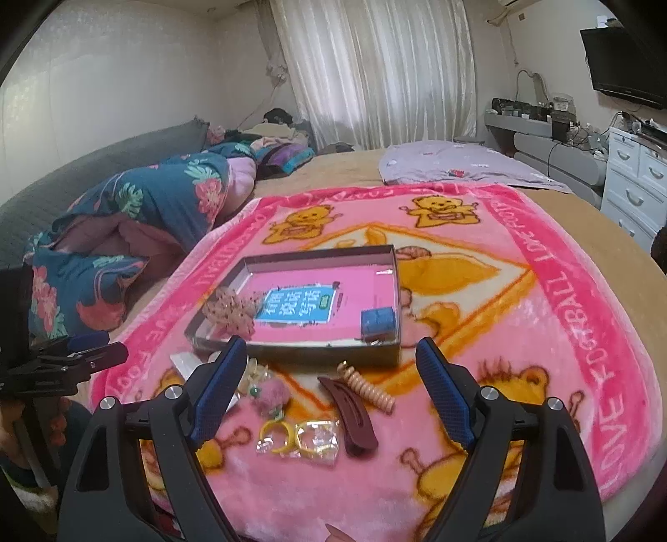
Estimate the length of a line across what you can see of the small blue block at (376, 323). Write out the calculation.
Physical span ≈ 4.3 cm
Edges: (361, 325), (395, 321)
Apparent span = sqrt((395 - 361)^2 + (325 - 321)^2) = 34 px
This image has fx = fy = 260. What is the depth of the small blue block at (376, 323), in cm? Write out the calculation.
Distance from the camera = focal length * physical span / apparent span = 260 * 4.3 / 34 = 32.9 cm
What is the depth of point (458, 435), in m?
0.064
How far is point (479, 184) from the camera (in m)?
0.723
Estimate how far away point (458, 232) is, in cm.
50.3
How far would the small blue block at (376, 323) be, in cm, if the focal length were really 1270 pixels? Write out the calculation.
Distance from the camera = focal length * physical span / apparent span = 1270 * 4.3 / 34 = 160.6 cm
